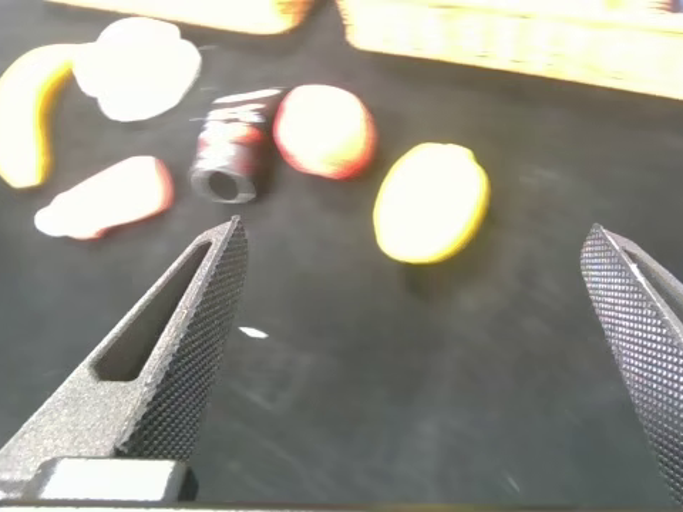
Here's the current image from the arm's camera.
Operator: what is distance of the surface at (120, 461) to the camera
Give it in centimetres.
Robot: 6.6 centimetres.
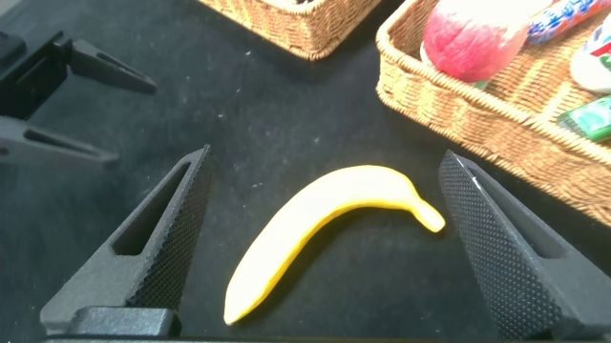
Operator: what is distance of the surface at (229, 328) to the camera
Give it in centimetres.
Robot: 25.2 centimetres.
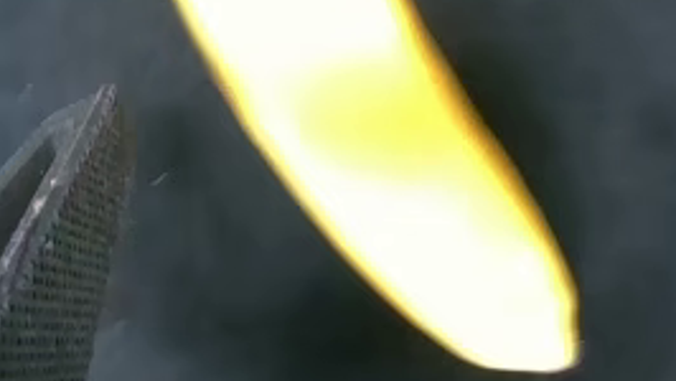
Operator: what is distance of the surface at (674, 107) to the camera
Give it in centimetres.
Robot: 17.3 centimetres.
